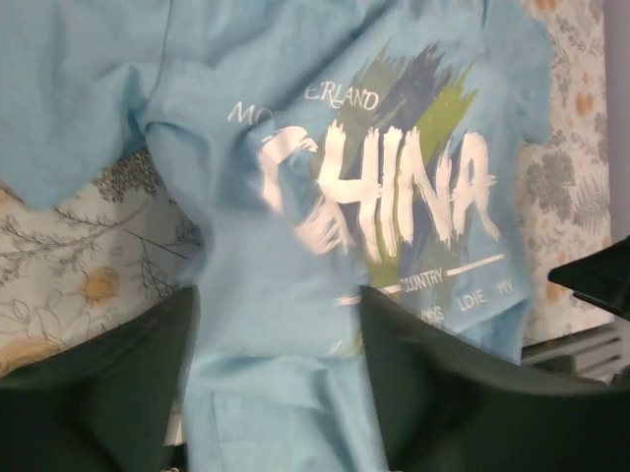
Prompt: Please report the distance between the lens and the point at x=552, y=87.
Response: 61.3 cm.

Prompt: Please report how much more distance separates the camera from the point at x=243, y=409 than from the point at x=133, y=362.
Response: 16.3 cm.

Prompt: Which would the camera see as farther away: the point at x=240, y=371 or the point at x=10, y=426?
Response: The point at x=240, y=371.

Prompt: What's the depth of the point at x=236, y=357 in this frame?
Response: 24.1 cm.

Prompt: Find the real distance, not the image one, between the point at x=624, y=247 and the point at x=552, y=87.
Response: 30.2 cm.

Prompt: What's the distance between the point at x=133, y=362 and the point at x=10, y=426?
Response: 4.9 cm.

